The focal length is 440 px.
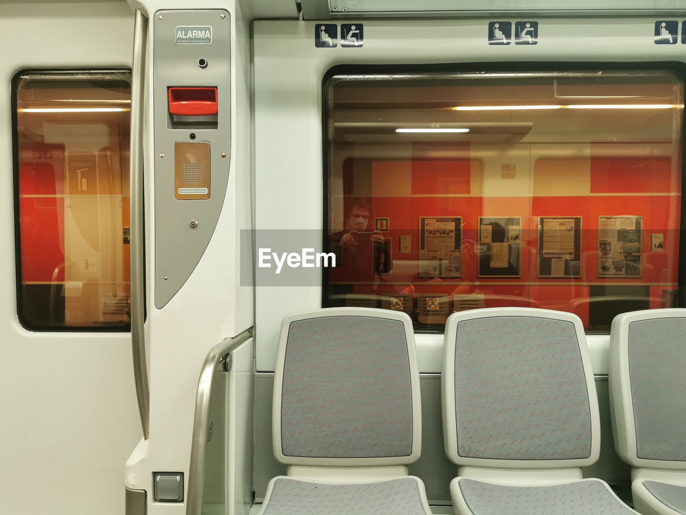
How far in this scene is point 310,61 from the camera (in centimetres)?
213

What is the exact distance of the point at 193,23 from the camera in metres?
1.70

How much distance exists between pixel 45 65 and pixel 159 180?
1.02 metres

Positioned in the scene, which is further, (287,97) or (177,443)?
(287,97)

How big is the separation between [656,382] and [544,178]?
105 centimetres

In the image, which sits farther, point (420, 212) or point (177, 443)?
point (420, 212)

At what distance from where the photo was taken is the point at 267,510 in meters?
1.62

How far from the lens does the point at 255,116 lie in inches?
84.5

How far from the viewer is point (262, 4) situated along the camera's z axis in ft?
6.43

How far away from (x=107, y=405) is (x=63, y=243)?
828 mm

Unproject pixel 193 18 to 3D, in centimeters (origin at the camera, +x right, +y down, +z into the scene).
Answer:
(-58, -92, 170)

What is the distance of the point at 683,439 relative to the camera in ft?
6.27

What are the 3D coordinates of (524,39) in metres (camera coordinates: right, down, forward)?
(0.88, -1.05, 2.12)

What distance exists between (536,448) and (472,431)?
0.28 m

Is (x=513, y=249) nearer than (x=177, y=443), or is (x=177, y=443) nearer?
(x=177, y=443)

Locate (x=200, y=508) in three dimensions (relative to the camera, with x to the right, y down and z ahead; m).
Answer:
(-0.44, 0.78, 1.37)

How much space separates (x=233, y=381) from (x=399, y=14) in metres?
1.80

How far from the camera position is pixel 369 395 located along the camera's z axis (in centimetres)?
193

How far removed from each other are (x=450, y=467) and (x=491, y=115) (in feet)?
5.76

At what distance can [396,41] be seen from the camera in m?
2.13

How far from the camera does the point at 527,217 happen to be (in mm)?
2225
